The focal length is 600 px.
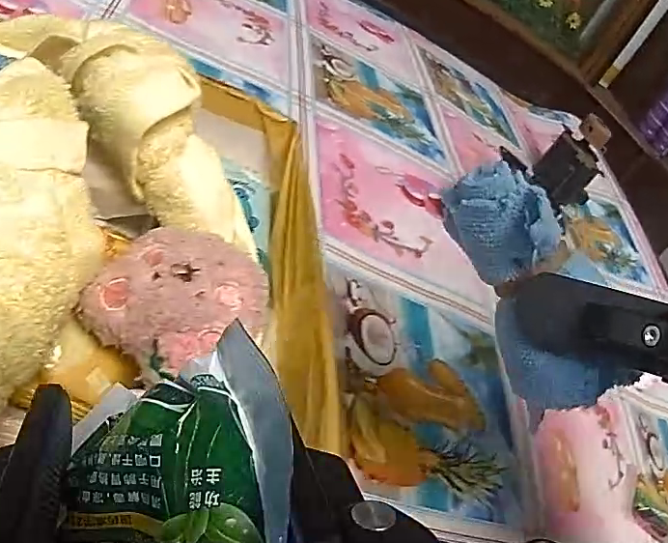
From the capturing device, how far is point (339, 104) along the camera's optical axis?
0.448 metres

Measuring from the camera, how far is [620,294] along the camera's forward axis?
0.514ft

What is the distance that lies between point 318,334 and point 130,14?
0.285 meters

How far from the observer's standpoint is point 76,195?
15.6cm

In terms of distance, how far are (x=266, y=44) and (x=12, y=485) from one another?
43.4 centimetres

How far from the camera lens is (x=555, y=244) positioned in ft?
0.545

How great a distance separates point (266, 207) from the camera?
0.911 ft

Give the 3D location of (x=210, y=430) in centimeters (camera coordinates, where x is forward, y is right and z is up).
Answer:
(8.9, -1.8, -2.5)

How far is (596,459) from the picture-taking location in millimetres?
359

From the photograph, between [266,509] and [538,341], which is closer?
[266,509]

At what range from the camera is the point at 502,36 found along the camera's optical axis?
1409mm

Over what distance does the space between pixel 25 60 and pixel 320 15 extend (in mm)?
437

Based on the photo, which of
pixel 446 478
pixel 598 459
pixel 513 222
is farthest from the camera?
pixel 598 459

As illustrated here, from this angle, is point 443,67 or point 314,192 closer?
point 314,192

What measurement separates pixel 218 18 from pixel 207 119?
195 mm

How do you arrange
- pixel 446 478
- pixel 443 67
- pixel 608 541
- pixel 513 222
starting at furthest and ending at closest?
pixel 443 67 → pixel 608 541 → pixel 446 478 → pixel 513 222

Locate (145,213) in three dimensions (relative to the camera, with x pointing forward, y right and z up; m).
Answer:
(0.219, -0.072, 0.023)

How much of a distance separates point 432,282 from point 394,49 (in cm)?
35.3

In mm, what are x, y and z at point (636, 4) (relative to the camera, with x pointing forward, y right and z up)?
(1377, 889, 693)

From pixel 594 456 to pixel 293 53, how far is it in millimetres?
375

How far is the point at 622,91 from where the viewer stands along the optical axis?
1659 millimetres

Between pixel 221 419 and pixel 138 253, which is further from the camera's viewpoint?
pixel 138 253

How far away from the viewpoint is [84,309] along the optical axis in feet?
0.549
